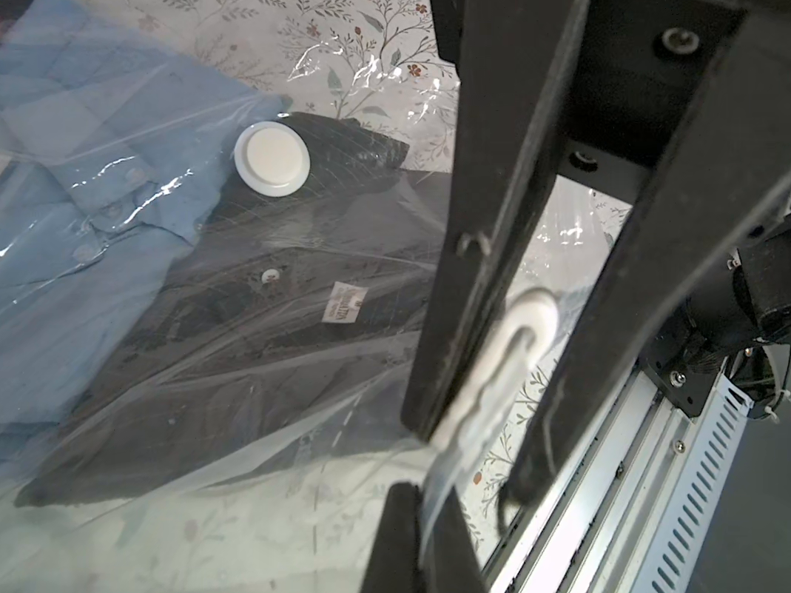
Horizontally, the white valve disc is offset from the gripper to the left.
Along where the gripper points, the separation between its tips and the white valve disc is 295 mm.
